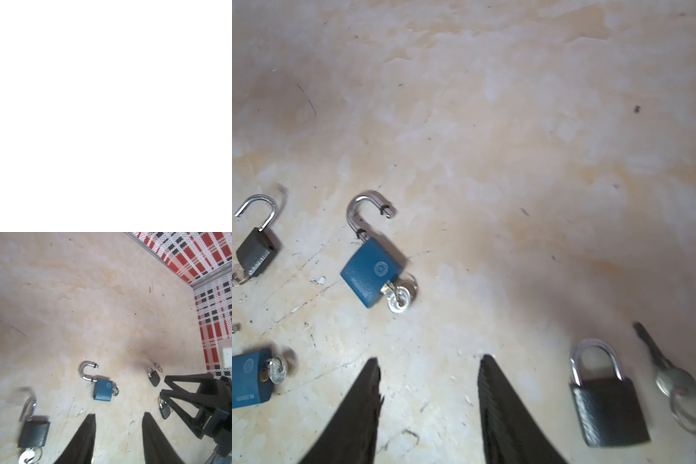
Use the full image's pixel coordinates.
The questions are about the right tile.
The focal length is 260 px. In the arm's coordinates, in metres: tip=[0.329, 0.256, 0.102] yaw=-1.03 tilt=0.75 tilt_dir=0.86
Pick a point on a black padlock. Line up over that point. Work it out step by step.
Black padlock: at (606, 405)
Spot straight below the gripper: (460, 336)
Gap right in the image ≈ 0.082 m
Gap up in the image ≈ -0.029 m
Image right, in the arm's axes = (cos(yaw), sin(yaw)) = (cos(-1.03), sin(-1.03)) = (0.515, -0.857)
Image up, in the arm's axes = (-sin(yaw), cos(yaw)) = (0.857, 0.515)
Move = gap right × image right + gap up × image up = 0.082 × (0.515, -0.857) + (-0.029) × (0.857, 0.515) = (0.017, -0.085) m
Target = tip + move = (0.329, 0.256) + (0.017, -0.085) = (0.346, 0.171) m
Length of the move = √(0.017² + (-0.085)²) = 0.087 m
Already lined up (within 0.02 m)? 0.087 ≥ 0.02, so no
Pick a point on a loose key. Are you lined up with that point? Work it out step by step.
Loose key: at (669, 377)
Spot straight below the gripper: (460, 336)
Gap right in the image ≈ 0.118 m
Gap up in the image ≈ -0.016 m
Image right, in the arm's axes = (cos(yaw), sin(yaw)) = (cos(-1.03), sin(-1.03)) = (0.515, -0.857)
Image up, in the arm's axes = (-sin(yaw), cos(yaw)) = (0.857, 0.515)
Move = gap right × image right + gap up × image up = 0.118 × (0.515, -0.857) + (-0.016) × (0.857, 0.515) = (0.047, -0.109) m
Target = tip + move = (0.329, 0.256) + (0.047, -0.109) = (0.376, 0.147) m
Length of the move = √(0.047² + (-0.109)²) = 0.119 m
Lined up (within 0.02 m)? 0.119 ≥ 0.02, so no
